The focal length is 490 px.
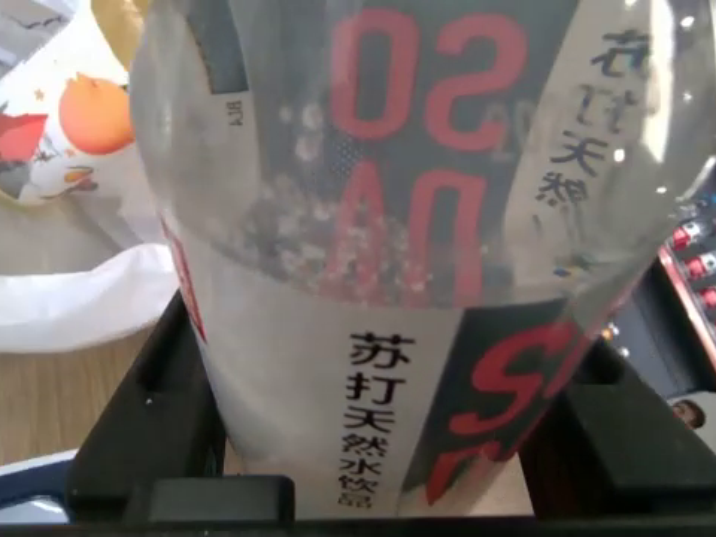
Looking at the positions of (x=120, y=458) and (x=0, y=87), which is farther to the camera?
(x=0, y=87)

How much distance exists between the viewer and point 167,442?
0.069m

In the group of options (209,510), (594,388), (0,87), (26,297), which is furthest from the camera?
(0,87)

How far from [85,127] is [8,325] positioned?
0.106 m

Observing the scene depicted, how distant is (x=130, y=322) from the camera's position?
0.224m

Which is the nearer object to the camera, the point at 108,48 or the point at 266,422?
the point at 266,422

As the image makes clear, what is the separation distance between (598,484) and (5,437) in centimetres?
26.2

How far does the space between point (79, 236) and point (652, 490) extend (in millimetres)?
314

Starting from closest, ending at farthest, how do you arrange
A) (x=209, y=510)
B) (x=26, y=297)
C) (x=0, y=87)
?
(x=209, y=510), (x=26, y=297), (x=0, y=87)

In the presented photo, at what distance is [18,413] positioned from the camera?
9.12 inches

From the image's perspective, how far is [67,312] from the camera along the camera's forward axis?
0.632 feet

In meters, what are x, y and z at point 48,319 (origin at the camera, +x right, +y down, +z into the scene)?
(-0.126, 0.021, 0.185)

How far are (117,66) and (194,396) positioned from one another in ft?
0.629

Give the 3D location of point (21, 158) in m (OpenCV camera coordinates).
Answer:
(-0.175, -0.057, 0.235)

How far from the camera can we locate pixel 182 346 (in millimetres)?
87

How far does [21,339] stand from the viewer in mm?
180

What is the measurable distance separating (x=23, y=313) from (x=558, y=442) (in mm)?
189

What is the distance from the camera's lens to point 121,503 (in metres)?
0.061

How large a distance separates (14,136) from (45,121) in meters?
0.022

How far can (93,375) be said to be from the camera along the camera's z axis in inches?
11.05

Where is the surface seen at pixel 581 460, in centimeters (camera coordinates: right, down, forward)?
(3.3, 2.9, 7.6)

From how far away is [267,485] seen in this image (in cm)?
6.4

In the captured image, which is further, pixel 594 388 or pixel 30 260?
pixel 30 260
